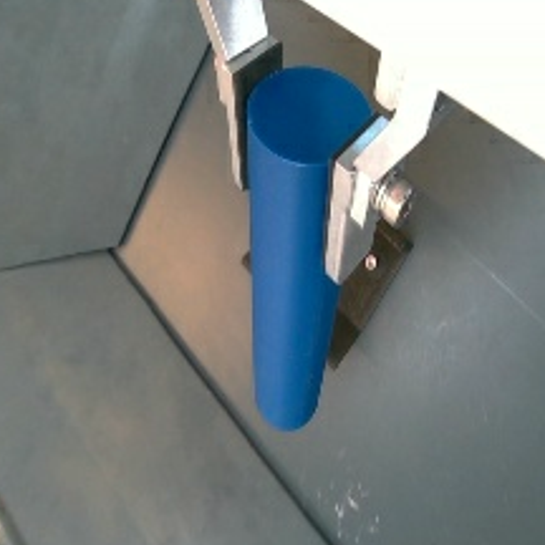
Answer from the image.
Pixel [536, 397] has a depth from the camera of 0.32 m.
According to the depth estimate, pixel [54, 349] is 0.44 m from the camera.
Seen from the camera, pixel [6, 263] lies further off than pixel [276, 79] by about 0.34 m.
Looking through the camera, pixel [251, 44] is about 0.13 m away.
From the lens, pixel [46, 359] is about 0.43 m away.
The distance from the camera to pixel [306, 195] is 0.12 m.
